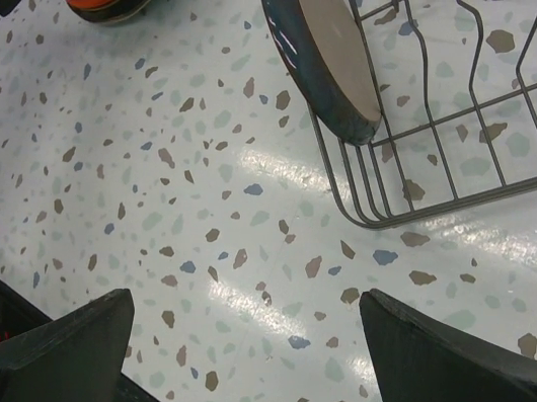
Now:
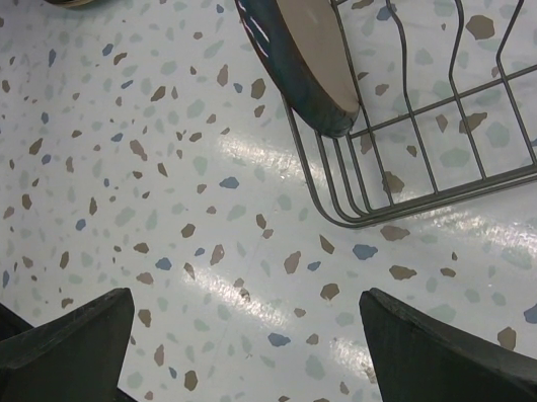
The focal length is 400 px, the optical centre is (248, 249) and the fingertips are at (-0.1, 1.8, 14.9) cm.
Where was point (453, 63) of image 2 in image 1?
[473, 75]
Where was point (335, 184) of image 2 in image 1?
[357, 190]
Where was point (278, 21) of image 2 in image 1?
[305, 35]
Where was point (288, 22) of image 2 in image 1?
[314, 36]
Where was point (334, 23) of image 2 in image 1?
[358, 38]
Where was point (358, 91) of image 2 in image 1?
[380, 102]
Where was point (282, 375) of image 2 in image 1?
[301, 377]
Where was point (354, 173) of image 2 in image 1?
[375, 180]
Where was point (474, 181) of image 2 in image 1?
[494, 189]
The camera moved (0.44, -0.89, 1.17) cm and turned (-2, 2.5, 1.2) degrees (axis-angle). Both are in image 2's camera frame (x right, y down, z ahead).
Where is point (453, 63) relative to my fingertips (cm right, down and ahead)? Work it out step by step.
Same point in image 1: (473, 75)
Lens distortion: small
With the camera's turn undone = (473, 75) rotated by (2, -2.5, -1.2) degrees = (450, 58)
Shift in y = 58 - 63 = -5 px, too small to triangulate
Estimated depth ≈ 29.3 cm
Right of the camera ≈ 15.3 cm
Down from the camera ≈ -13.8 cm
From the fingertips = (right, down, depth) - fingertips = (15.3, -13.8, 29.3) - (-0.1, 1.8, 14.9) = (15.4, -15.6, 14.4) cm
Between the fingers? no
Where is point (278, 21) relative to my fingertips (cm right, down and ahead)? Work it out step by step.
Same point in image 1: (305, 35)
Lens distortion: small
With the camera's turn undone = (305, 35) rotated by (2, -2.5, -1.2) degrees = (284, 17)
Shift in x = 284 - 278 = 6 px, too small to triangulate
Estimated depth ≈ 20.4 cm
Right of the camera = (x - centre x) × depth / focal length = (278 - 248) × 20.4 / 400 = 1.5 cm
Down from the camera = (y - centre y) × depth / focal length = (21 - 249) × 20.4 / 400 = -11.6 cm
From the fingertips = (right, down, depth) - fingertips = (1.5, -11.6, 20.4) - (-0.1, 1.8, 14.9) = (1.6, -13.4, 5.5) cm
Between the fingers? no
